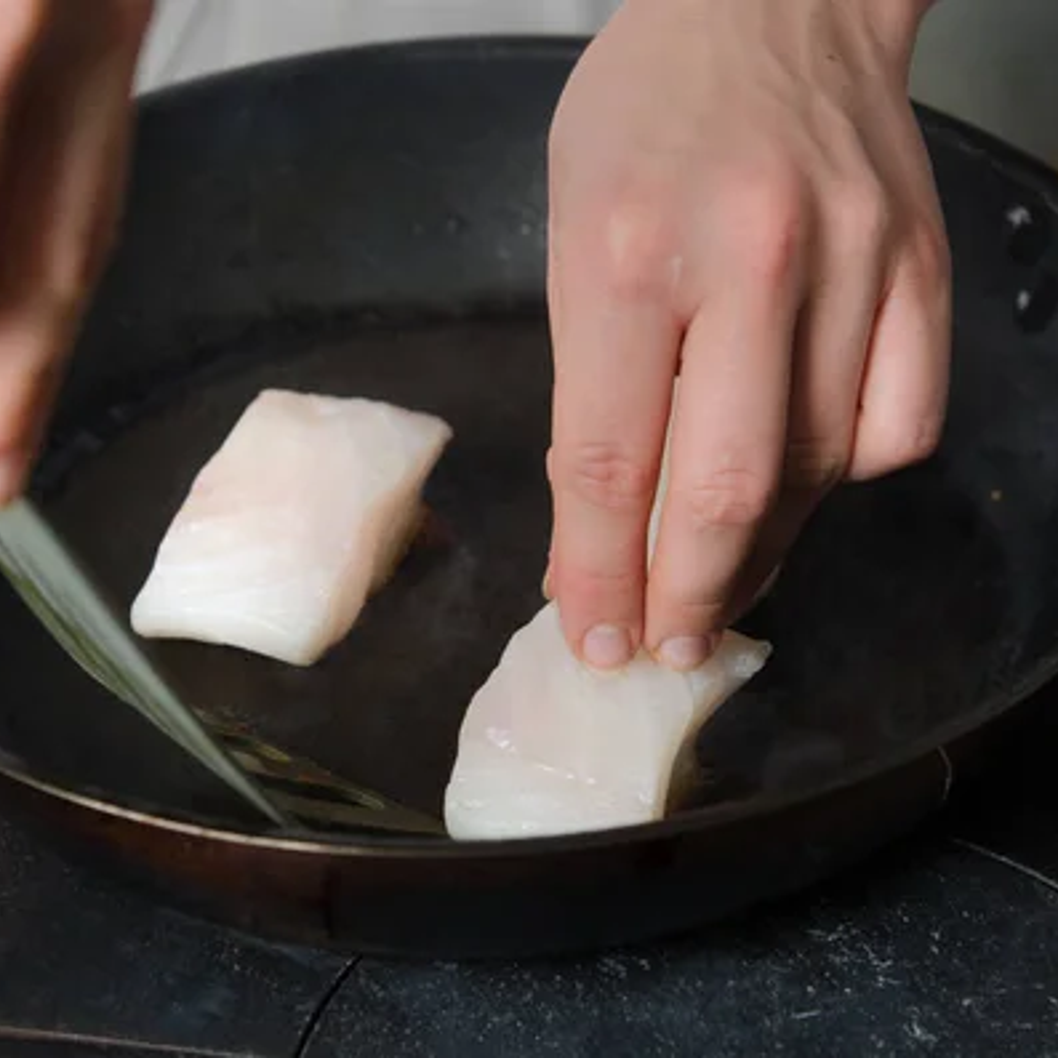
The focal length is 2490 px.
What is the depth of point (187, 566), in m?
0.517
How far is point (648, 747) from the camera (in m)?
0.461
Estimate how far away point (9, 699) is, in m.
0.508
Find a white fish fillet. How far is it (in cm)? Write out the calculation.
Pixel: (291, 526)
Endpoints: (171, 638), (417, 411)
Apparent size = sqrt((417 - 171)^2 + (638 - 411)^2) = 335 px
True size ≈ 7.0 cm
Distance from the camera = focal length * true size / apparent size = 2490 * 7.0 / 335 = 52.0 cm
